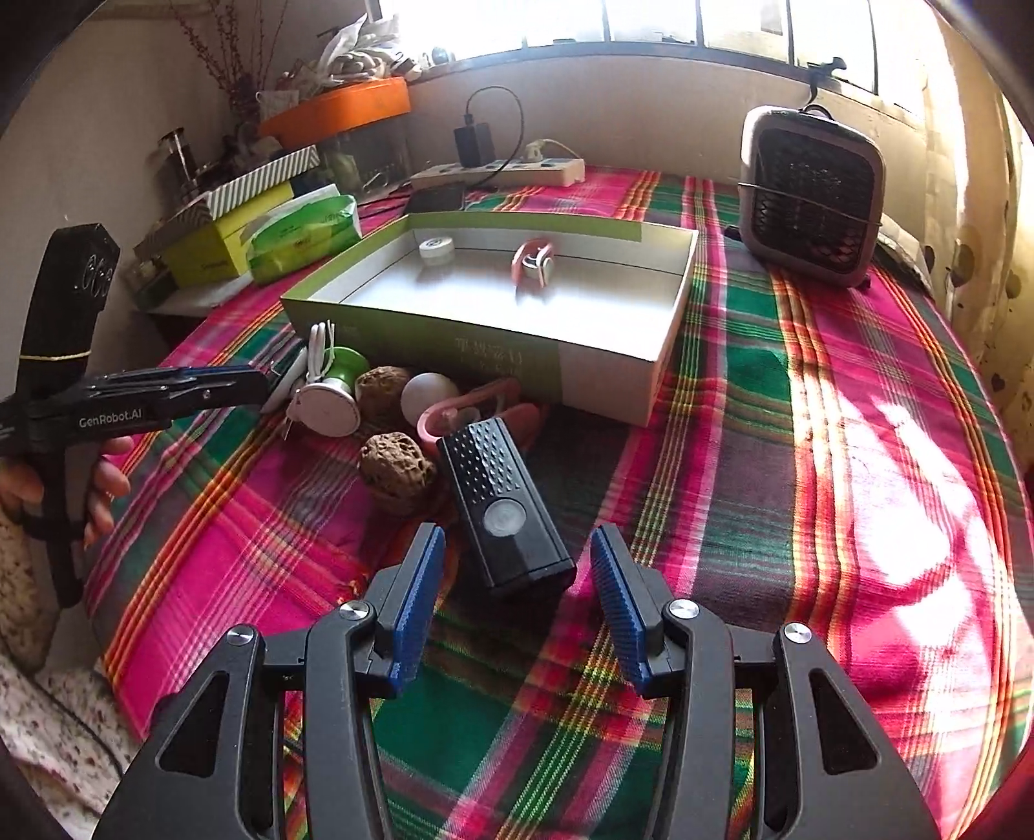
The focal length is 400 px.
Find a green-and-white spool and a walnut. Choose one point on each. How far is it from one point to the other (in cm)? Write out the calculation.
Green-and-white spool: at (337, 388), depth ≈ 16.2 cm
Walnut: at (396, 467), depth ≈ 13.3 cm
Gap across the image ≈ 4.9 cm
Depth gap = 16.2 - 13.3 = 2.9 cm
Straight-line distance = √(gap across the image² + depth gap²) = √(4.9² + 2.9²) = 5.7 cm
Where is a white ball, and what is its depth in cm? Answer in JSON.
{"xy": [430, 398], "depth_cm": 16.2}
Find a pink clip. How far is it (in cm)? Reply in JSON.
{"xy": [479, 408], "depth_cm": 16.2}
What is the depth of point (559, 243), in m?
0.265
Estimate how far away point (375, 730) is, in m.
0.095
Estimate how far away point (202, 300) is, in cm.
41.0
